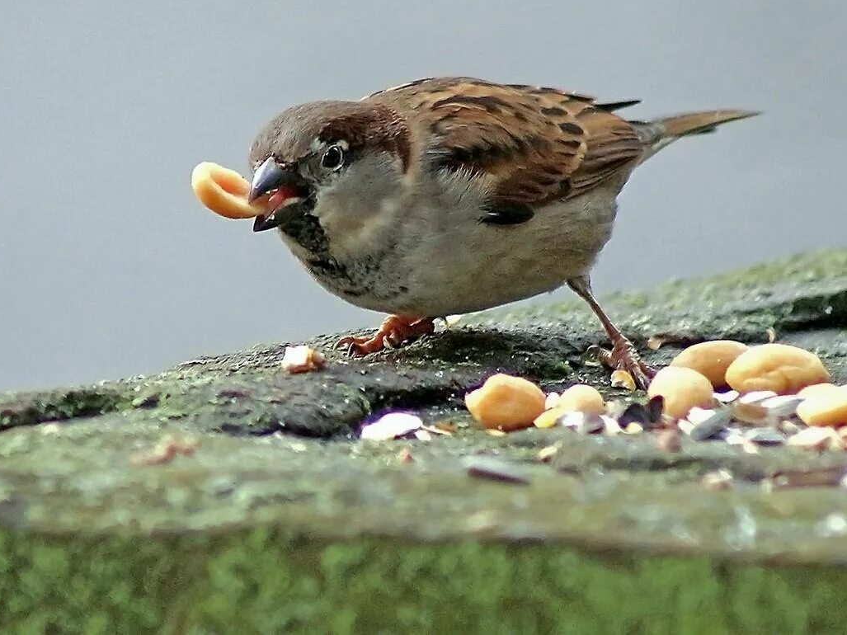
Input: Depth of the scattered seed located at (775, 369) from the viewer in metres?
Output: approx. 0.439 m
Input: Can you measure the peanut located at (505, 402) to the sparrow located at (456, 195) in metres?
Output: approx. 0.086 m
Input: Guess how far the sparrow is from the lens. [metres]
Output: approx. 0.487 m
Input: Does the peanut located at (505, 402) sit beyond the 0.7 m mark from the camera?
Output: no
